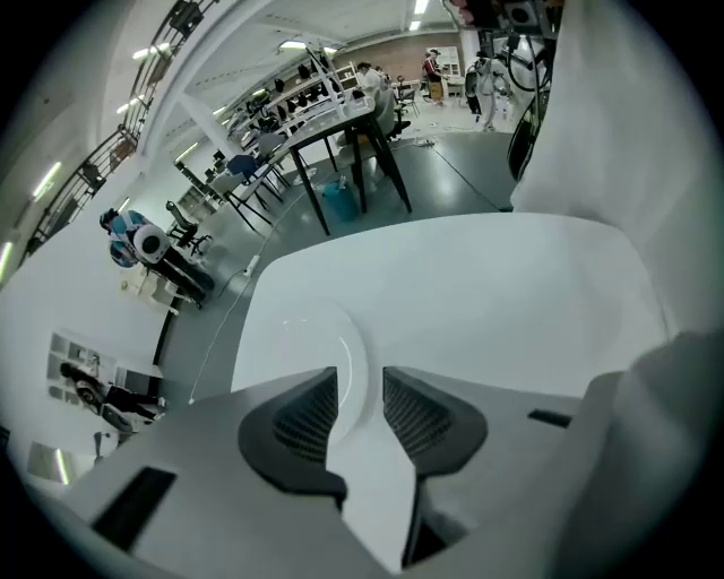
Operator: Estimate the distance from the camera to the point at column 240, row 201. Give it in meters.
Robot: ~1.71 m
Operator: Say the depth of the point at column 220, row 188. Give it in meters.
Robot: ~1.54 m
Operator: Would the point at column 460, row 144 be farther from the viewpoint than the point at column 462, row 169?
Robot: yes
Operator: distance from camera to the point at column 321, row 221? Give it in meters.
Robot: ~1.41 m
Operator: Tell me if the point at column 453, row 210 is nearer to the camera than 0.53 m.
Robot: no
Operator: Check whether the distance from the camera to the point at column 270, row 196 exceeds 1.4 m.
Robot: yes
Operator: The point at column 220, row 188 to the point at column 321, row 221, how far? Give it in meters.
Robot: ~1.49 m
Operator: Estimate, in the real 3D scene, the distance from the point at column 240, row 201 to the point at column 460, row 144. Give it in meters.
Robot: ~2.79 m
